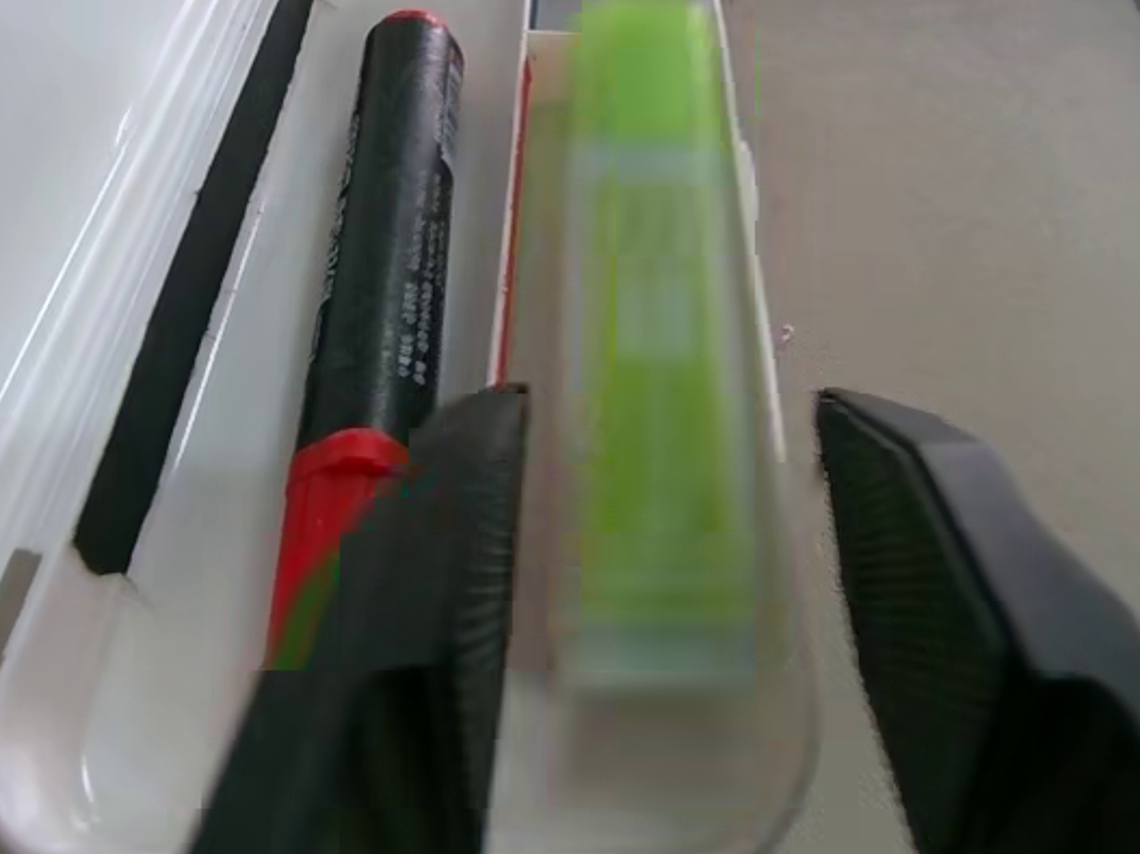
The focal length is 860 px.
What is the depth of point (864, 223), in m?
0.157
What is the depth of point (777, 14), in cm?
19.2
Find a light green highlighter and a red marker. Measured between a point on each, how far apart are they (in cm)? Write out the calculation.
Light green highlighter: at (656, 336), depth ≈ 11.8 cm
Red marker: at (386, 249), depth ≈ 12.5 cm
Offset in the image plane ≈ 4.1 cm
Depth offset = 12.5 - 11.8 = 0.7 cm
Straight-line distance = √(offset in the image plane² + depth offset²) = √(4.1² + 0.7²) = 4.2 cm
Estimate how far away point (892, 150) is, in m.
0.169
